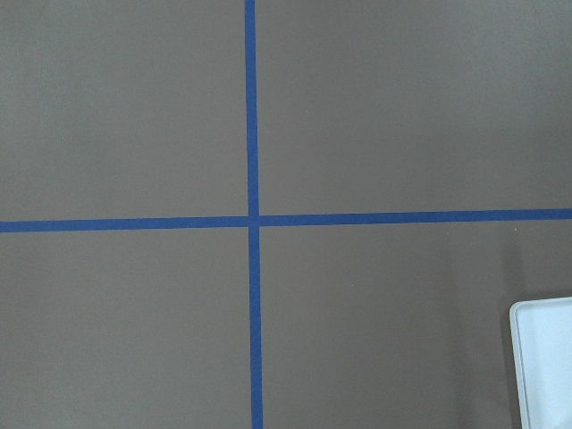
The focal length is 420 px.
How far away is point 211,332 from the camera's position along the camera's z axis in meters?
0.371

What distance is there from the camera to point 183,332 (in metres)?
0.370

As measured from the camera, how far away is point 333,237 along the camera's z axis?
0.380m

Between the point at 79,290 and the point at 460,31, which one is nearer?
the point at 79,290

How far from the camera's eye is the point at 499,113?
1.288 feet

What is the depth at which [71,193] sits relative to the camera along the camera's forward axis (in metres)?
0.378

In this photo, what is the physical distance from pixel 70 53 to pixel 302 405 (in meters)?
0.387

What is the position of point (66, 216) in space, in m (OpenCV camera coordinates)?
(-0.199, 0.000, 0.376)

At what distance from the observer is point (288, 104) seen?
389mm

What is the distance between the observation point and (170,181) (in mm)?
381

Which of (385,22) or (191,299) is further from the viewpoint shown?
(385,22)

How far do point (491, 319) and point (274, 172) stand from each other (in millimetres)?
238

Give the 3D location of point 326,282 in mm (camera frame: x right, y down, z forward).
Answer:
(36, 60, 377)

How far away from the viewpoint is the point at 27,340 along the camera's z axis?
0.366 meters

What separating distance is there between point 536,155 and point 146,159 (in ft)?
1.195

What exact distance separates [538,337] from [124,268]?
1.241 ft

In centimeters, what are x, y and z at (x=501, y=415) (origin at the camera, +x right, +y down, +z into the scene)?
(19.2, 17.7, 37.0)

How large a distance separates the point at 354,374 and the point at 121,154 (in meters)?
0.291

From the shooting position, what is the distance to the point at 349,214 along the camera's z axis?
0.382 meters

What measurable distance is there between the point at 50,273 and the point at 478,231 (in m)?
0.390
